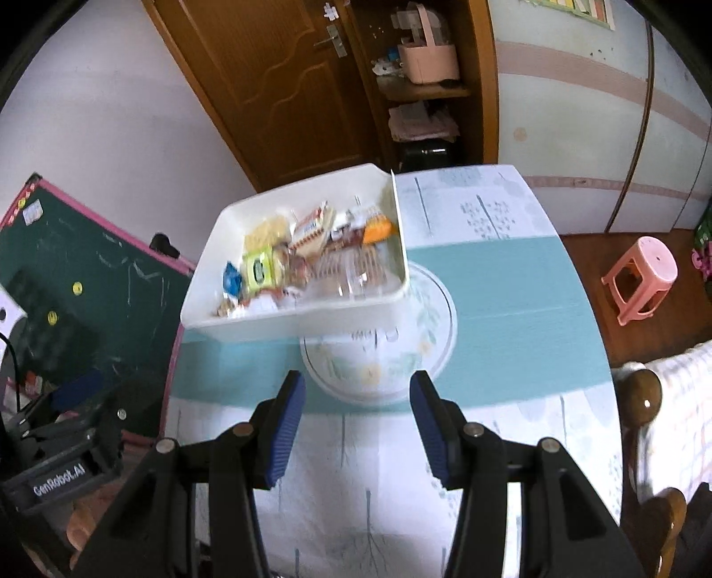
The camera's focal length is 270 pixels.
Q: Estimate the true distance between the surface at 262,474 and the surface at 280,282. I need it in cm.
A: 32.4 centimeters
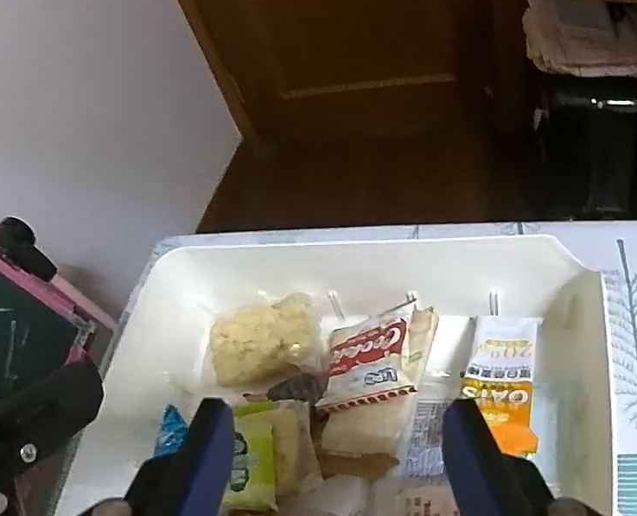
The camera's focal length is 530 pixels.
Q: Estimate the true distance between the surface at 385,495 and the surface at 246,465. I need it in cm.
A: 8.6 centimeters
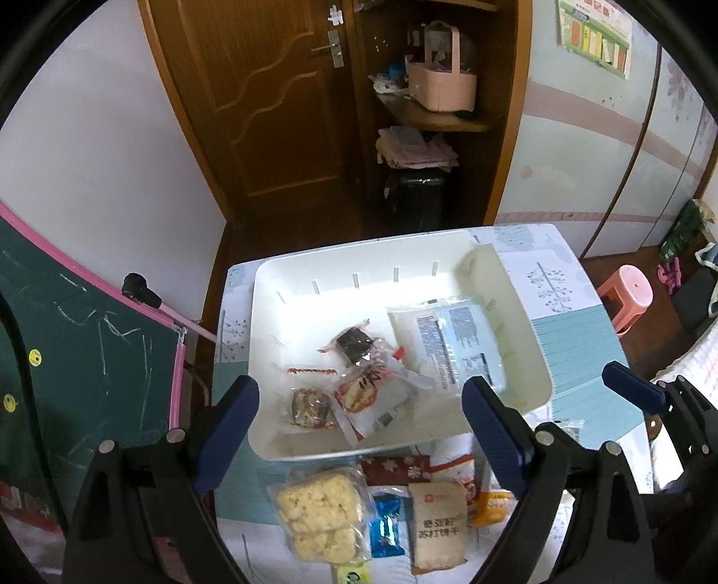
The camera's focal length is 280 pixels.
Q: Estimate the true distance between the surface at 330,254 and the surface at 534,160. I need it in cm.
A: 83.2 centimeters
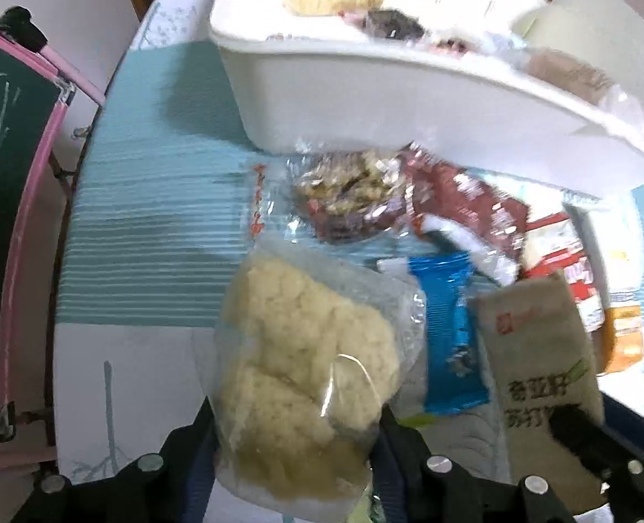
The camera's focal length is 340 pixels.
Q: Estimate the true distance between the surface at 293,292 and the surface at 457,369. I need it in cm.
A: 9.4 centimeters
